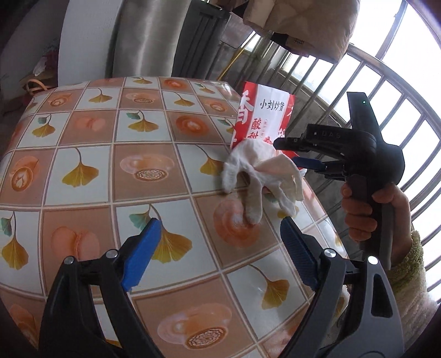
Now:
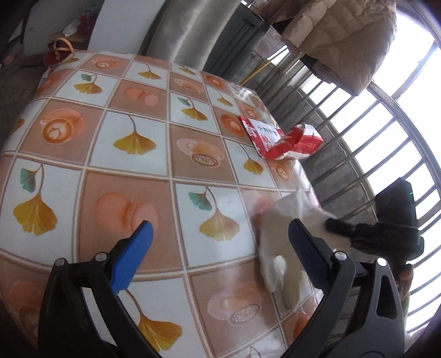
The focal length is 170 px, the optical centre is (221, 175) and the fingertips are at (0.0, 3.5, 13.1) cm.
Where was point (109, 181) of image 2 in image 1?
[59, 216]
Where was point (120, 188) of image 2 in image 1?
[68, 222]
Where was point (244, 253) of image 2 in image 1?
[200, 272]
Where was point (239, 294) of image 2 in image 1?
[195, 317]
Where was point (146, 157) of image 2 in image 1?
[89, 186]
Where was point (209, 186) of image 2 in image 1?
[153, 203]
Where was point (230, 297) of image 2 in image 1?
[184, 320]
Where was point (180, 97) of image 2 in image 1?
[130, 112]
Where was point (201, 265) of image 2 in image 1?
[145, 289]
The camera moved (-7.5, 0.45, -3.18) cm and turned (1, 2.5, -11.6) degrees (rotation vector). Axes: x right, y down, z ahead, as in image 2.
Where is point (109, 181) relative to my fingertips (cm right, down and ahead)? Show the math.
Match in image 1: (59, 216)
Lens distortion: too large to triangulate
Depth by eye ≈ 13.7 cm
Right of the camera ≈ -10.8 cm
Down from the camera ≈ 0.5 cm
Offset = (right, down, depth) - fingertips = (-10.8, 0.5, 13.7) - (0.0, 3.5, 13.1) = (-10.8, -3.0, 0.6) cm
Between the fingers? no
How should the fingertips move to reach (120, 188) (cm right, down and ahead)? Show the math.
Match in image 1: (68, 222)
Lens distortion: too large to triangulate
Depth by eye ≈ 14.0 cm
Right of the camera ≈ -9.5 cm
Down from the camera ≈ 1.2 cm
Offset = (right, down, depth) - fingertips = (-9.5, 1.2, 14.0) - (0.0, 3.5, 13.1) = (-9.5, -2.3, 0.9) cm
Between the fingers? no
